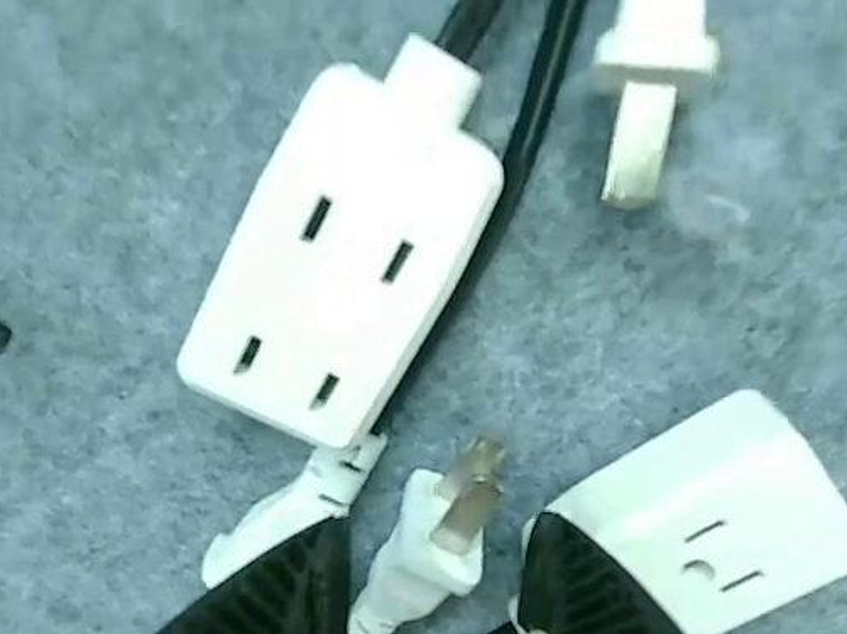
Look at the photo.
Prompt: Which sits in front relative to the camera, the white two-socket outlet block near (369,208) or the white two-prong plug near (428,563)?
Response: The white two-socket outlet block.

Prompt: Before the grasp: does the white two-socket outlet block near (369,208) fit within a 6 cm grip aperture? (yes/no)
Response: Yes.

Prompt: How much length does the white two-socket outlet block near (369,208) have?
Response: Approximately 5.5 cm.

